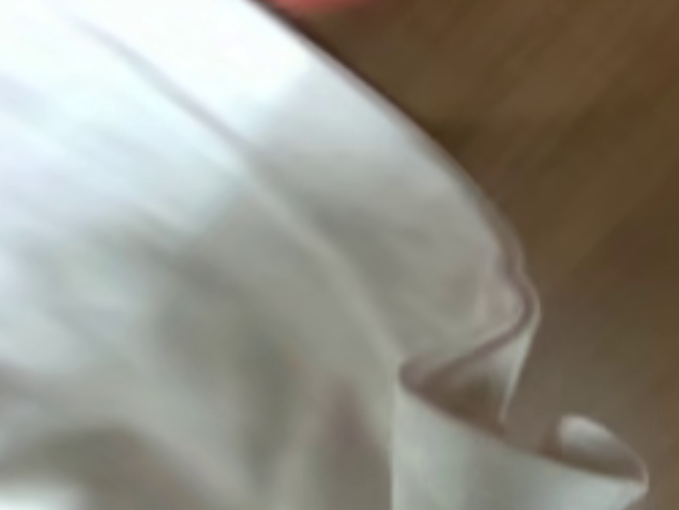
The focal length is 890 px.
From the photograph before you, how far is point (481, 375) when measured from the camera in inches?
6.22

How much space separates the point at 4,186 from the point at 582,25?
10.5 centimetres

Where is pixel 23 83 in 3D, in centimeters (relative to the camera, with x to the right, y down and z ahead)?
(-5.3, -2.9, 16.2)

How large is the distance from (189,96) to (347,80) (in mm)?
27

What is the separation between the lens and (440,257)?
0.155m

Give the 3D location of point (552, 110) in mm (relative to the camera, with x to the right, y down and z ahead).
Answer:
(36, -24, 147)

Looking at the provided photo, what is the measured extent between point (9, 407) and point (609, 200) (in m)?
0.124

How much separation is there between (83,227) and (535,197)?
3.20 inches

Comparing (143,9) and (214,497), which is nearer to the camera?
(143,9)

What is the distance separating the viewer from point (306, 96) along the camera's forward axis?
0.495ft

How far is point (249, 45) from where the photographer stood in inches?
5.90

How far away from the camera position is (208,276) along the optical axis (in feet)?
0.544

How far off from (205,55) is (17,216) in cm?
4.8

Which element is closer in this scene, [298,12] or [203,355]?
[298,12]

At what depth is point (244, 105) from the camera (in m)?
0.153

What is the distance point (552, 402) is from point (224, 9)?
0.092 metres

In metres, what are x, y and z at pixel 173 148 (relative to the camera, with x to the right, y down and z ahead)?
(-0.028, -0.018, 0.159)

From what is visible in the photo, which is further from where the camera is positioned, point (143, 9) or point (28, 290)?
point (28, 290)

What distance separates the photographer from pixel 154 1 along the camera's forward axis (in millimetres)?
152

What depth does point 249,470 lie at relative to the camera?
176 mm

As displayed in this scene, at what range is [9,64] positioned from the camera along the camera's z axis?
0.161 meters
